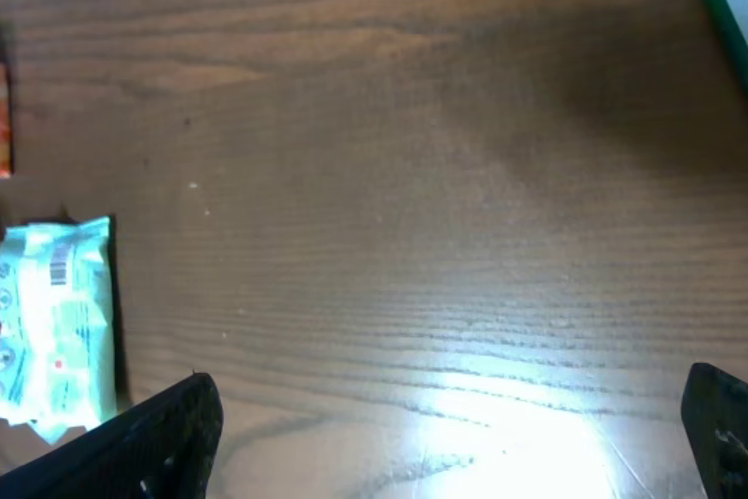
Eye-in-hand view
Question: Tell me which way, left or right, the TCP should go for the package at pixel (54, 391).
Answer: Left

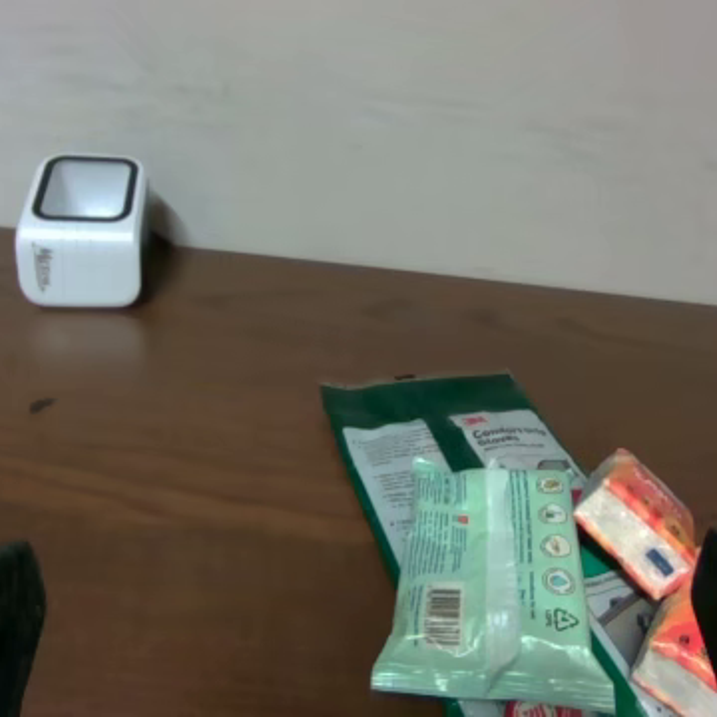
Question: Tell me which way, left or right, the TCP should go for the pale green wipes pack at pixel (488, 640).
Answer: Right

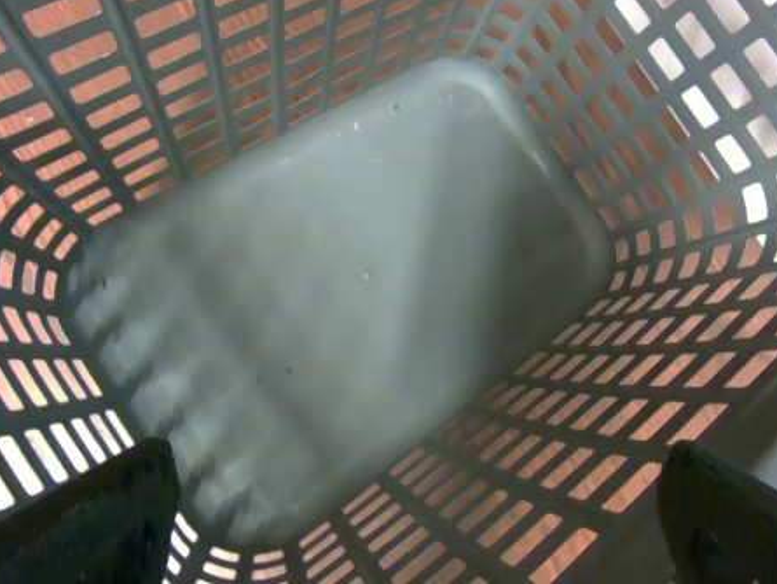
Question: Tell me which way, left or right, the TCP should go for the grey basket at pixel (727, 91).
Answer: Right

